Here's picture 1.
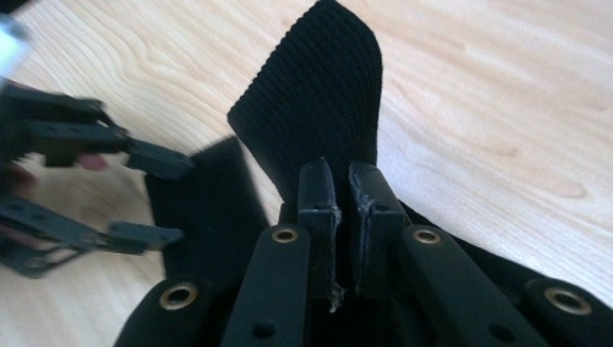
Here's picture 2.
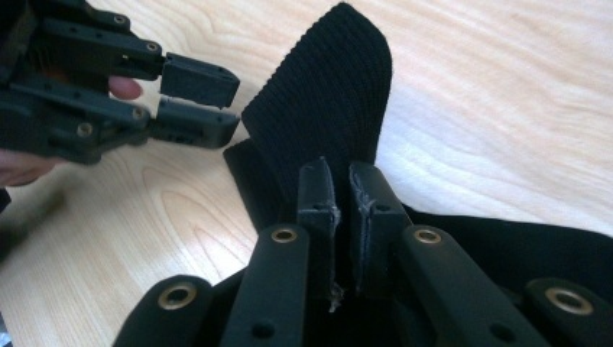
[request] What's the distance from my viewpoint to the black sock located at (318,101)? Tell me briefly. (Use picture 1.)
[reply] Looks like 10.7 cm.
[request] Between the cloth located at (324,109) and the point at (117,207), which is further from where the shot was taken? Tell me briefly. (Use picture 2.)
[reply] Looks like the point at (117,207).
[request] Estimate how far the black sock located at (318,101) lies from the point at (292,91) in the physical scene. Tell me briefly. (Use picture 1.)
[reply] Roughly 1.1 cm.
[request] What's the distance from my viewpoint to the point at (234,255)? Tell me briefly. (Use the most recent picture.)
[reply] 17.7 cm.
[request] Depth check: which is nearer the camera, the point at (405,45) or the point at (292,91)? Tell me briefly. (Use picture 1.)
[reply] the point at (292,91)
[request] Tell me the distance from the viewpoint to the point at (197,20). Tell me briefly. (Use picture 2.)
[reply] Approximately 27.9 cm.
